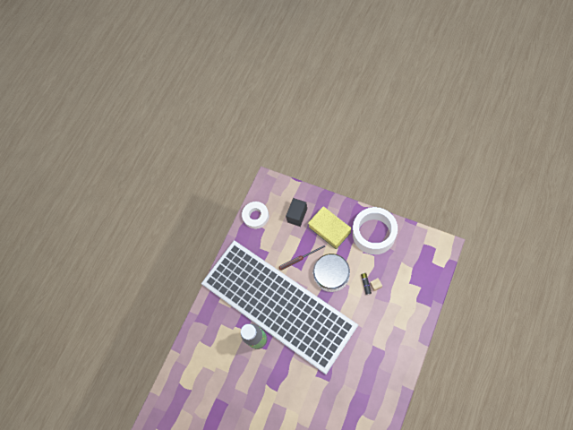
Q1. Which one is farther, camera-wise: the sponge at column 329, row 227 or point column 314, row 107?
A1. point column 314, row 107

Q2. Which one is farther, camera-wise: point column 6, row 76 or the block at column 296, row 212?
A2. point column 6, row 76

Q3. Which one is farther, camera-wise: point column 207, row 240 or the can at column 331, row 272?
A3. point column 207, row 240

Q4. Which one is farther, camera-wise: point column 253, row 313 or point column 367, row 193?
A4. point column 367, row 193

